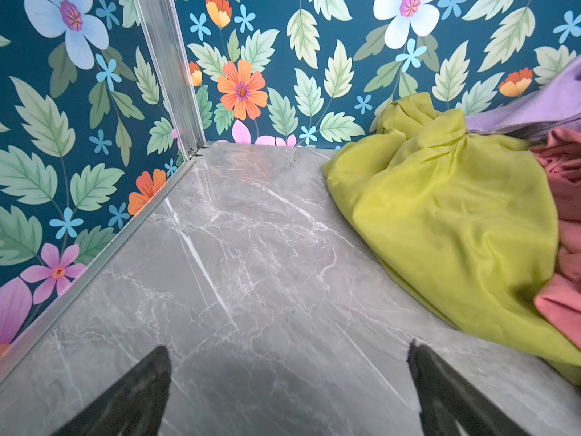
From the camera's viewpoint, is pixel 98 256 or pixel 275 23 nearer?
pixel 98 256

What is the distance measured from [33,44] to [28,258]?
196 millimetres

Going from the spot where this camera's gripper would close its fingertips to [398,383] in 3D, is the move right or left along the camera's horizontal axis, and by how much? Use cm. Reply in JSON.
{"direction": "right", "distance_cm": 7.2}

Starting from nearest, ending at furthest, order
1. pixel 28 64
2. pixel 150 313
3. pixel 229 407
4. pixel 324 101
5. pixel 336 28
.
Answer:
pixel 229 407 < pixel 150 313 < pixel 28 64 < pixel 336 28 < pixel 324 101

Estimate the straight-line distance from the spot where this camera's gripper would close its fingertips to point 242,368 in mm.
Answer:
97

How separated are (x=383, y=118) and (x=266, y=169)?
7.15 inches

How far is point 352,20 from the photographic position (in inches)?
13.38

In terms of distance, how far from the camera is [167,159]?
0.44 meters

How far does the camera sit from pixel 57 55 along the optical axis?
0.854 ft

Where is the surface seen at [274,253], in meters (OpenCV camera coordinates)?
(-0.016, 0.034, 0.245)

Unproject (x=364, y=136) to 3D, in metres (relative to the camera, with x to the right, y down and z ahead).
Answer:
(0.130, -0.134, 0.428)

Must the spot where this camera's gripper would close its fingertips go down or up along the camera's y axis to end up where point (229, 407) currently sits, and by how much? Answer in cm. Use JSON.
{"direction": "down", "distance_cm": 6.1}

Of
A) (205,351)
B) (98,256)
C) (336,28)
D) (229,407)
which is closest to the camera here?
(229,407)

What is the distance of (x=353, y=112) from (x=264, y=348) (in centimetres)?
36.7

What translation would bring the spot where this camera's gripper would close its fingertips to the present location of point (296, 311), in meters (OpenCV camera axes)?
(0.004, 0.021, 0.106)

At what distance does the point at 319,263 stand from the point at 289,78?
302 mm

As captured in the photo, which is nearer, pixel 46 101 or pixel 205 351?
pixel 205 351

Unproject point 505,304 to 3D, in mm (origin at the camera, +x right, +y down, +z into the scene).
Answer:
(139, 52, 154)

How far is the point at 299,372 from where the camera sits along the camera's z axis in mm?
167

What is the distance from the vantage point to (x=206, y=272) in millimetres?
232

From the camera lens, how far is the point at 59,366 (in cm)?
17.5

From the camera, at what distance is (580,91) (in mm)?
236

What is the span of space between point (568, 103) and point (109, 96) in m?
0.52

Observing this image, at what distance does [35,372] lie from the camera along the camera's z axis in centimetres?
17.2

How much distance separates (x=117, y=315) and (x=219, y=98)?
0.36m

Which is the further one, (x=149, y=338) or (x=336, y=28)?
(x=336, y=28)

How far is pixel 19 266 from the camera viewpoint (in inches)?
9.51
